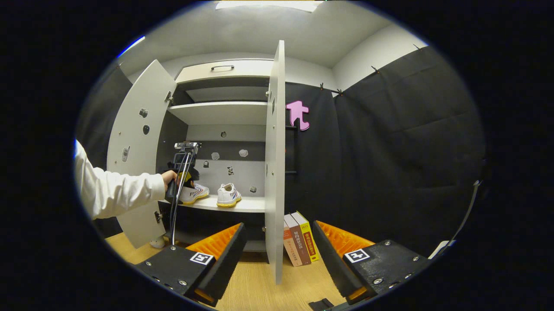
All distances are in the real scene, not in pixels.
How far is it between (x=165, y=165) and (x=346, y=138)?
1.210 meters

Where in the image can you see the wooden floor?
(259, 293)

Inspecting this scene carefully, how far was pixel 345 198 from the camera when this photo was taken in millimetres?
916

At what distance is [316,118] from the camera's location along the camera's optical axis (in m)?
1.032

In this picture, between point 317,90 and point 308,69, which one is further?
point 308,69

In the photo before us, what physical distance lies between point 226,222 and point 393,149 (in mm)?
1077

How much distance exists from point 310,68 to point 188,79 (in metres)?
1.928

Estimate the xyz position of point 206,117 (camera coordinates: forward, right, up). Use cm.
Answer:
(62.8, -37.2, 24.4)

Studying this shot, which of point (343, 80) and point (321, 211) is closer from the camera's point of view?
point (321, 211)

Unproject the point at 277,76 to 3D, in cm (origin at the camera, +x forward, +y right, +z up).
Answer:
(26.4, 0.0, 21.2)

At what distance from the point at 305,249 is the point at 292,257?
0.079 m

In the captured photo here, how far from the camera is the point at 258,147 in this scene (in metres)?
0.807

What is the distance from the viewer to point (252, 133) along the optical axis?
2.661 feet

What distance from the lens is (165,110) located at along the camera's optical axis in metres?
0.427

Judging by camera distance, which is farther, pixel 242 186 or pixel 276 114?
pixel 242 186

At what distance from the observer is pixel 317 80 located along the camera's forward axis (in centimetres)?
166.0

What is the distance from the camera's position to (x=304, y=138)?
0.992 metres

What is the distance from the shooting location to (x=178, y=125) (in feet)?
1.970
